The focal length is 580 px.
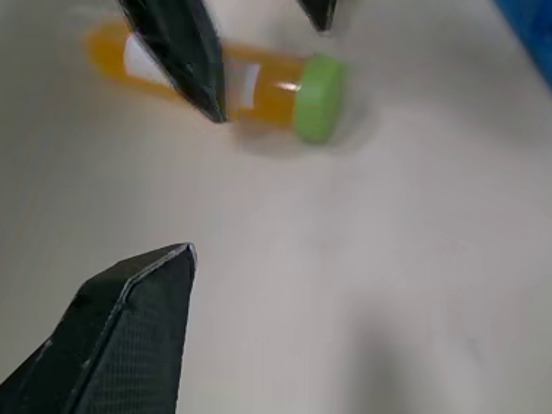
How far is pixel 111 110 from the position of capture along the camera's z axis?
0.233m

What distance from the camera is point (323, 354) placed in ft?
0.546

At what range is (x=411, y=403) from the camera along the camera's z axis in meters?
0.157

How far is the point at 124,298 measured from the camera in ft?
0.238

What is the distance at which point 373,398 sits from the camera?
15.8 cm

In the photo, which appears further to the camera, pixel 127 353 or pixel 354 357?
pixel 354 357

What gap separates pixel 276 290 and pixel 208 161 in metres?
0.062

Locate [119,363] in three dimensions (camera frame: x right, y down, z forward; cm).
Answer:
(-1.8, 1.8, 6.8)

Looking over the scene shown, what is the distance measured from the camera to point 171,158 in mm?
218

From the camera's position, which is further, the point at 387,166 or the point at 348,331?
the point at 387,166

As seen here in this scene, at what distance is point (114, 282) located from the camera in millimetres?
75

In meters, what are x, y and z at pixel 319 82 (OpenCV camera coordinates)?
(0.016, -0.045, 0.211)

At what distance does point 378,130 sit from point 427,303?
0.272 ft

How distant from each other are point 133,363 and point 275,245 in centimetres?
12.2

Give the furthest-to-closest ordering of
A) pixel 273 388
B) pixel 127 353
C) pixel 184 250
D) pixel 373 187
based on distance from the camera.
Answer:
1. pixel 373 187
2. pixel 273 388
3. pixel 184 250
4. pixel 127 353

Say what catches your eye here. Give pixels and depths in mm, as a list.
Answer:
- yellow tube [237, 82]: 216 mm

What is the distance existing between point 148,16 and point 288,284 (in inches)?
3.65

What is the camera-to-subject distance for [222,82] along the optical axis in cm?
20.2
